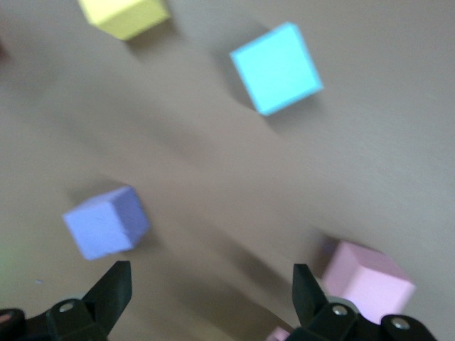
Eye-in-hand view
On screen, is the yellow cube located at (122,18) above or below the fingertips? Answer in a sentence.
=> The yellow cube located at (122,18) appears above the fingertips in the 2D image.
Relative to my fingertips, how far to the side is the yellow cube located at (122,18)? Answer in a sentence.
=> It comes to 0.092 metres to the left.
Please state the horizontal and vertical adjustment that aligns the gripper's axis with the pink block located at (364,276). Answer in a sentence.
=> To center the pink block located at (364,276) on the tool axis, the gripper moves 0.154 metres to the right and 0.059 metres down.
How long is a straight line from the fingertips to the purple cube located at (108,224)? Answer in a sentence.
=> It's 0.182 metres.
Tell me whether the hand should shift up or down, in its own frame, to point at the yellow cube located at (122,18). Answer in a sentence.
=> To aim directly at the yellow cube located at (122,18), the end effector must shift, in its own frame, up.
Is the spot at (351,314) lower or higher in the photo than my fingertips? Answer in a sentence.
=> In the photo, the spot at (351,314) appears lower than the fingertips.
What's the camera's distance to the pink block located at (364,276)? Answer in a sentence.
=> The camera is 0.292 metres from the pink block located at (364,276).
